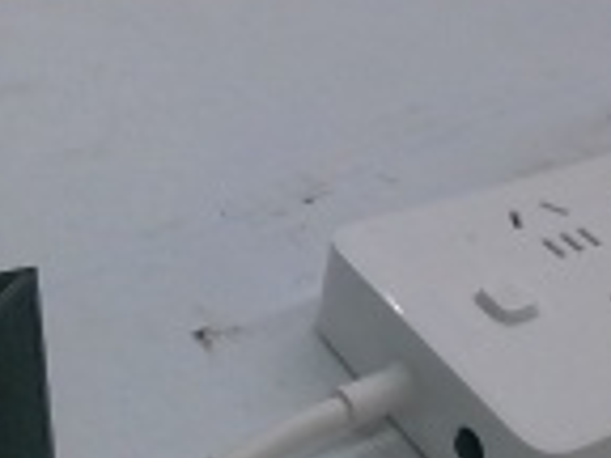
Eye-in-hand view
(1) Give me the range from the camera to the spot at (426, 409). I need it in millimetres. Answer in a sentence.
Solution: Looking through the camera, the spot at (426, 409) is about 210 millimetres away.
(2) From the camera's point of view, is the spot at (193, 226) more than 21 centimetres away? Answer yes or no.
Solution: yes
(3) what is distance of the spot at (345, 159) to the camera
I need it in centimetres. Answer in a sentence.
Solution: Relative to the camera, the spot at (345, 159) sits at a depth of 32.9 centimetres.
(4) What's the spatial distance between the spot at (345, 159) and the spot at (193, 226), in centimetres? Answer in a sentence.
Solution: The estimated distance from the spot at (193, 226) to the spot at (345, 159) is 6.9 centimetres.
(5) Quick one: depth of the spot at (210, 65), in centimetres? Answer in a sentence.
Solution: Measured from the camera, the spot at (210, 65) is 38.1 centimetres away.
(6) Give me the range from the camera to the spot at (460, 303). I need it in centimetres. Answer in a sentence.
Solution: In camera coordinates, the spot at (460, 303) has a depth of 21.9 centimetres.
